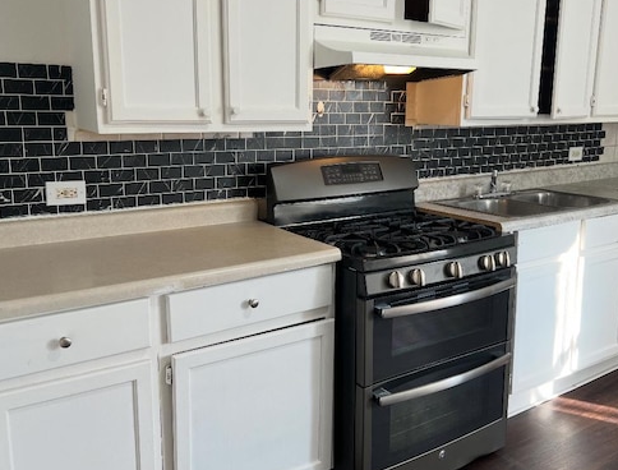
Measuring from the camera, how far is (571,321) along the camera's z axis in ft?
9.62

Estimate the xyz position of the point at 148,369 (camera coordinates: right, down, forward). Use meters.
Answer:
(-0.45, 0.38, 1.84)

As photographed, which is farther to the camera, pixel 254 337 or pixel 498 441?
pixel 498 441

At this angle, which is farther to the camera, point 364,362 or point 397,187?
point 397,187

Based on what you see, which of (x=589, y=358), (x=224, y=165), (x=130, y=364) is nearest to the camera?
(x=130, y=364)

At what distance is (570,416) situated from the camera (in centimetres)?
289

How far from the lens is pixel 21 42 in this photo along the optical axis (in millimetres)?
2115

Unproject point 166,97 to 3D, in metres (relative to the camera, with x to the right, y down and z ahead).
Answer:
(-0.45, -0.44, 2.04)

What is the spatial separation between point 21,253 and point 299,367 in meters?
0.96

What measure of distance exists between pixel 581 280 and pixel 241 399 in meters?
1.76

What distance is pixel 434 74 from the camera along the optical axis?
2.77 metres

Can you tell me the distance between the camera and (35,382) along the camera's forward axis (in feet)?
5.49

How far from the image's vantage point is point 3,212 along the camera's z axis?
2155 millimetres

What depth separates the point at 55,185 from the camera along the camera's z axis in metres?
2.22

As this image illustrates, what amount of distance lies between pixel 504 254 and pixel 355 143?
0.85m

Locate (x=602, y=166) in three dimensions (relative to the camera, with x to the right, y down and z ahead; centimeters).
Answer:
(188, -44, 397)

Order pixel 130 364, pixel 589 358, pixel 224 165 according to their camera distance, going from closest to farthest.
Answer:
pixel 130 364 → pixel 224 165 → pixel 589 358

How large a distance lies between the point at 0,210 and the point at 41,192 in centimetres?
14

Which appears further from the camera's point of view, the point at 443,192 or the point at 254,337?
the point at 443,192

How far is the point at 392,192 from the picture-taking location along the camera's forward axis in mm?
2813

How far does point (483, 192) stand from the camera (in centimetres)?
328

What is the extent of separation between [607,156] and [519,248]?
1.87 meters

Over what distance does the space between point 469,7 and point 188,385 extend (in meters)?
1.88
